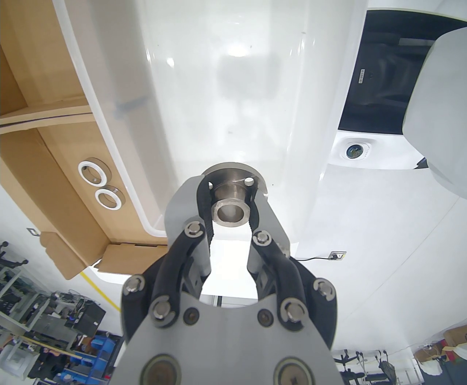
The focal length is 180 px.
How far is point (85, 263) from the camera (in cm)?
37.4
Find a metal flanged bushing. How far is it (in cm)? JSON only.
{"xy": [234, 182], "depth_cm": 12.9}
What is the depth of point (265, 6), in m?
0.155
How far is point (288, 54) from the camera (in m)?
0.176
